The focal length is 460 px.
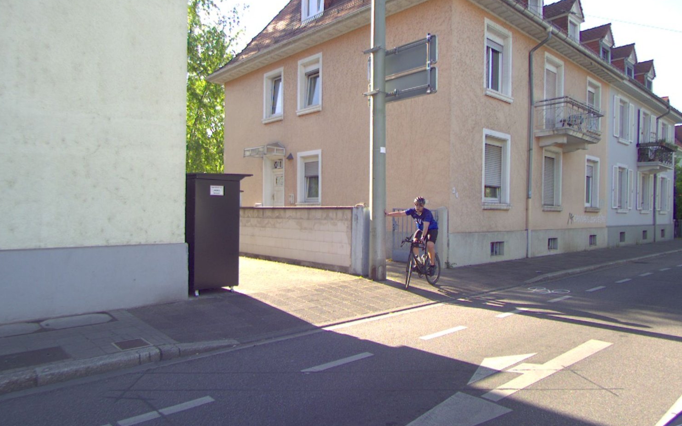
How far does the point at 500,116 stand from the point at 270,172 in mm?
8828

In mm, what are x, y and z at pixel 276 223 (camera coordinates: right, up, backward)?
(-1753, -280, -12183)

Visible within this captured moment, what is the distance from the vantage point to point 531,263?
13.4 meters

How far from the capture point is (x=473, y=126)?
13.2 meters

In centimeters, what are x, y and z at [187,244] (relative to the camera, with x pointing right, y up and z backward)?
(-242, -48, -700)

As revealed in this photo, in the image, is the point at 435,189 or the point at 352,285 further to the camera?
the point at 435,189

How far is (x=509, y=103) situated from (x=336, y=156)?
558cm

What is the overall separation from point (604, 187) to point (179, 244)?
783 inches

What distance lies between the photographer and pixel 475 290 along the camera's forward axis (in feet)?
30.8

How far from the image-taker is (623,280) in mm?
11250

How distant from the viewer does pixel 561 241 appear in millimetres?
17632

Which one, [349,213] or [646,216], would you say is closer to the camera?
[349,213]

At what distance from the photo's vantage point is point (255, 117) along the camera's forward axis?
1882 centimetres

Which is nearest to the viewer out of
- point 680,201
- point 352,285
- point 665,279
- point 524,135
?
point 352,285

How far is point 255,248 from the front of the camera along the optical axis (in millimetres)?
12879

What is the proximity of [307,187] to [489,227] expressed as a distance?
653 cm

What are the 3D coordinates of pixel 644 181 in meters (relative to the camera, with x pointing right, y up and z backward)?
(15.63, 1.59, -25.19)

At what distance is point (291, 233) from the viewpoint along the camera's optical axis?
11.8 metres

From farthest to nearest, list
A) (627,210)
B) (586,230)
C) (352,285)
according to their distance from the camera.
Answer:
(627,210)
(586,230)
(352,285)

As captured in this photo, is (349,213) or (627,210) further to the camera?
(627,210)

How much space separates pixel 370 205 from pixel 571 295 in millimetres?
4216

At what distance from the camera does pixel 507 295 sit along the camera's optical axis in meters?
8.97

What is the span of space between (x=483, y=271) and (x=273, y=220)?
558 centimetres
